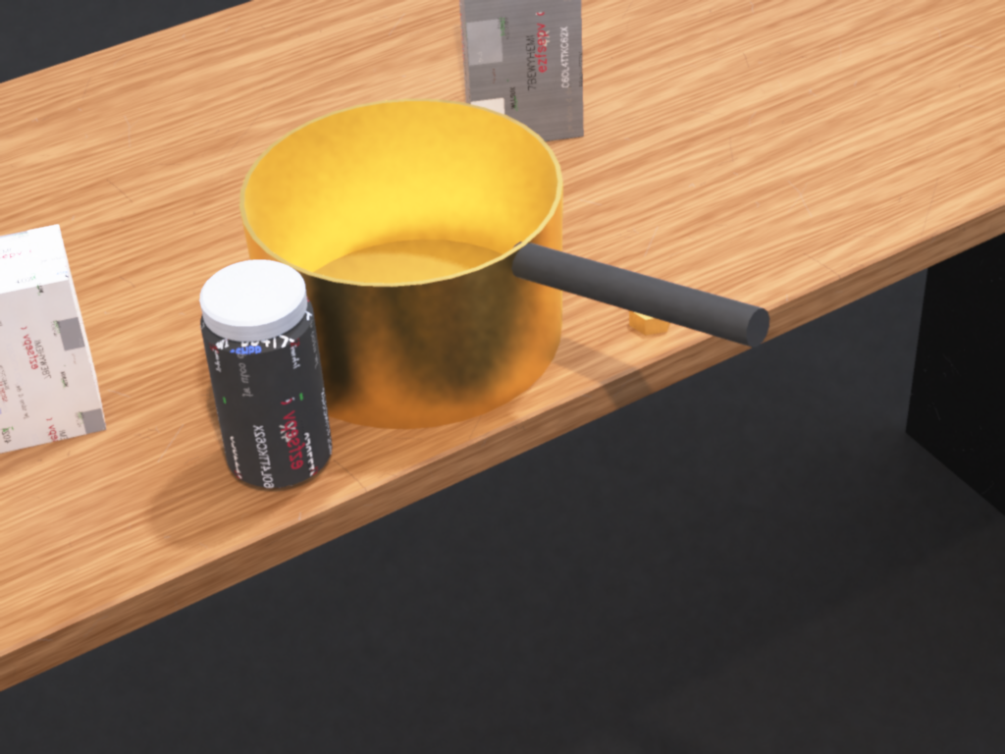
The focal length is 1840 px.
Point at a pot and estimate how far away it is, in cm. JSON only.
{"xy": [432, 223], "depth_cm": 127.0}
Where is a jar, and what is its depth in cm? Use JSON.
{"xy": [265, 373], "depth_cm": 103.8}
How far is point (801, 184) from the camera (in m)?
1.316
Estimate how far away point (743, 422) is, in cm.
252.5
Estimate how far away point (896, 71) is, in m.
1.424
